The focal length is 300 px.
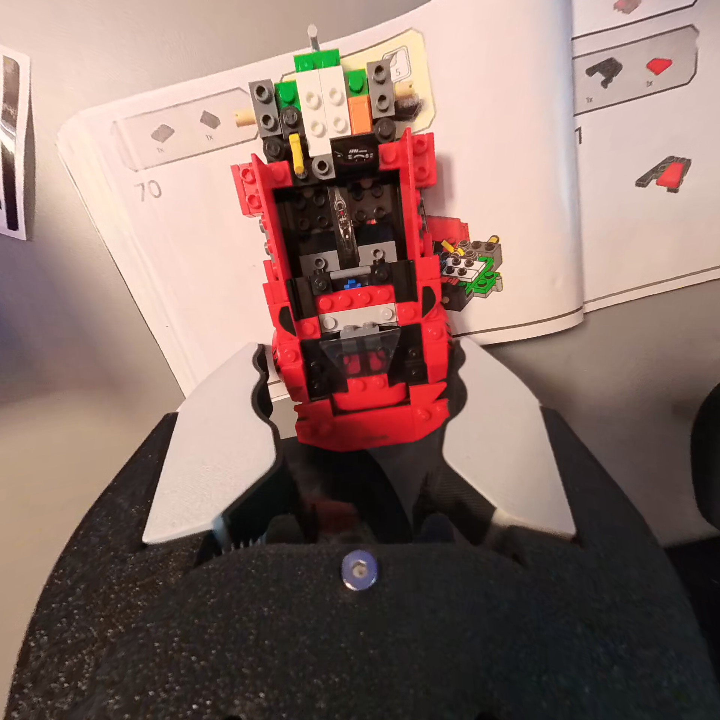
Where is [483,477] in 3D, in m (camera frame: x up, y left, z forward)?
(-0.026, -0.028, 0.068)

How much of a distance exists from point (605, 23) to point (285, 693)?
0.211 meters

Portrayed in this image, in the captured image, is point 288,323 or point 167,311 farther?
point 167,311

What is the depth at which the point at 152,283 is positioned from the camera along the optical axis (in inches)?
5.30

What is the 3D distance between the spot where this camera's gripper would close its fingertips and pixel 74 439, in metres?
0.156

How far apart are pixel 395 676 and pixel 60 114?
0.196 m

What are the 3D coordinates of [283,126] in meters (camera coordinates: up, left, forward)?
(0.082, 0.027, 0.106)

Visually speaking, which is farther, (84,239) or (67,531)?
(67,531)

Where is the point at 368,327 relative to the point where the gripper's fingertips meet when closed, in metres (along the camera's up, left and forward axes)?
(0.004, -0.003, -0.024)

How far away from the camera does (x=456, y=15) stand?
0.346 ft

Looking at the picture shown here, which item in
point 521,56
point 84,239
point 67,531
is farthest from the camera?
point 67,531

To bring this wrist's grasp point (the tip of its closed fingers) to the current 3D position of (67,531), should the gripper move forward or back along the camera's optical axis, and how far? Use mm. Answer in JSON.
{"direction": "forward", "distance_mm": 29}

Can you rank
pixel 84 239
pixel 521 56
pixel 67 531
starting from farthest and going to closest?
pixel 67 531 > pixel 84 239 > pixel 521 56

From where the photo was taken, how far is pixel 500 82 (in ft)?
0.358

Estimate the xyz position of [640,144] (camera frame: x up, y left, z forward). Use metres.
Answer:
(0.090, -0.117, 0.126)

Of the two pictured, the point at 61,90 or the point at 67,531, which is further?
the point at 67,531

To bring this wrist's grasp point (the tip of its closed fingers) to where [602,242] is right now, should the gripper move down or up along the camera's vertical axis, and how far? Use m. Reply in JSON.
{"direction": "up", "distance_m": 0.045}

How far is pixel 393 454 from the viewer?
16.7cm

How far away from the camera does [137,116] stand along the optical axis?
0.116 meters

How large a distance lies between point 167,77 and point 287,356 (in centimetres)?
11.4

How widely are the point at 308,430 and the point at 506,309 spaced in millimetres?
100

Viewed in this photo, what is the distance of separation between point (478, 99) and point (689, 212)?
110mm

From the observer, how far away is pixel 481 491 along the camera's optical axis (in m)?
0.065

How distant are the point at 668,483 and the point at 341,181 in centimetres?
24.6

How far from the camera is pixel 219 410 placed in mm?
88

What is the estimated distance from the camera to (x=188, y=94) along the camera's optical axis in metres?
0.115

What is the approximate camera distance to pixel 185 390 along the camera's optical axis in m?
0.150
